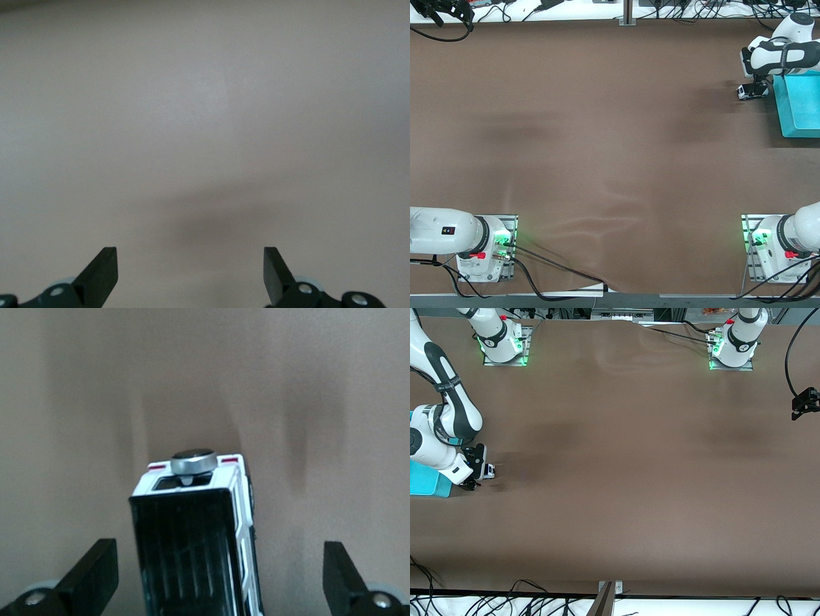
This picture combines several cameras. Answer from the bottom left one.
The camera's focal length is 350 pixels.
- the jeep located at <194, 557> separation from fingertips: 3 cm
